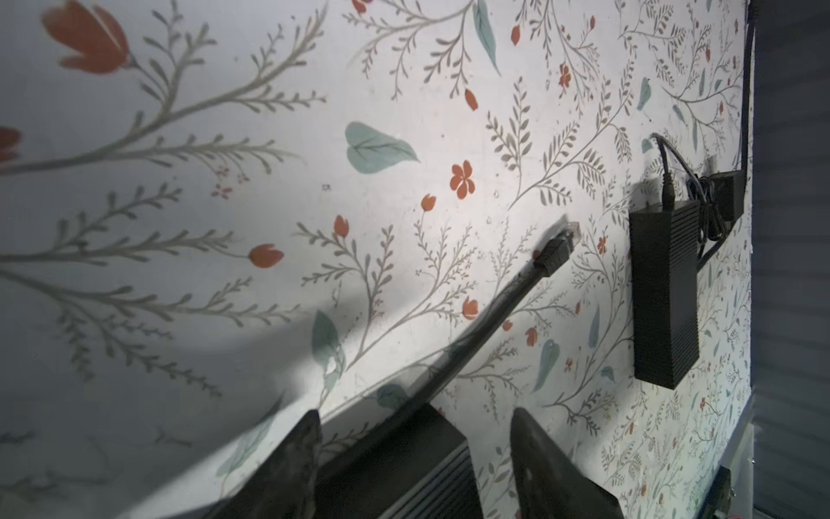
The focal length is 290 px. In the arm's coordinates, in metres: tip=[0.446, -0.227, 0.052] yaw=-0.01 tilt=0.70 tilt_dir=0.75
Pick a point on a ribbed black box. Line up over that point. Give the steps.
Ribbed black box: pixel (664, 231)
Where the gripper would land: (371, 389)
Error right in the picture: about 0.231 m
Error up in the picture: about 0.071 m
Picture right, in the arm's axes = (cos(yaw), sin(yaw)) = (cos(-0.01), sin(-0.01)) = (1.000, -0.010)
Picture up, in the arm's axes = (-sin(yaw), cos(yaw)) = (0.010, 1.000)
Move = error right * picture right + error up * picture up = 0.231 * (1.000, -0.010) + 0.071 * (0.010, 1.000) = (0.232, 0.069) m
Goal = tip + move = (0.446, -0.227) + (0.232, 0.069) = (0.678, -0.158) m
Distance to move = sqrt(0.232^2 + 0.069^2) = 0.242 m
Already lined up (within 0.02 m)? 0.242 >= 0.02, so no
